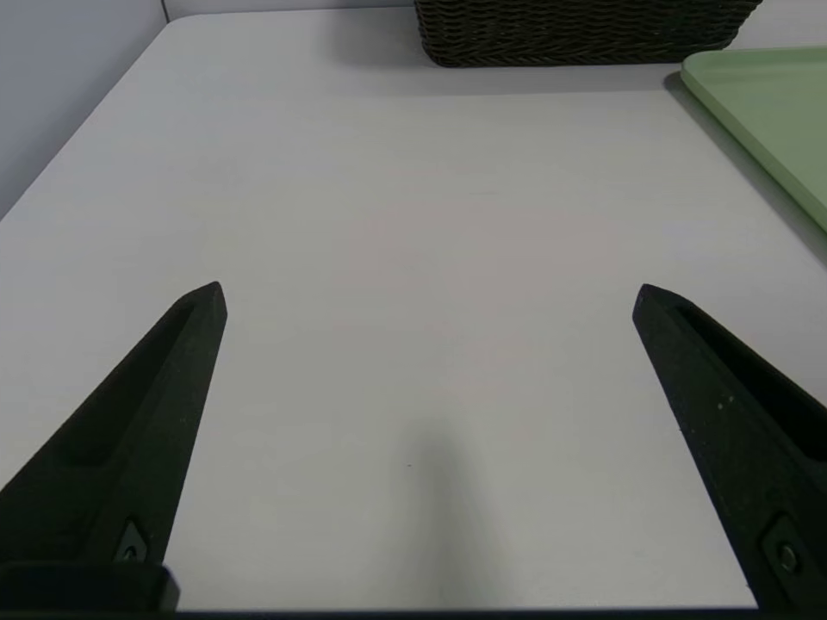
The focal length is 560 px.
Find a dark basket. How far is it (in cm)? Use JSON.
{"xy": [480, 33], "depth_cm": 41.2}
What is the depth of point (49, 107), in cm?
38.4
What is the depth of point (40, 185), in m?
0.338
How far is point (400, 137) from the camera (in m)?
0.361
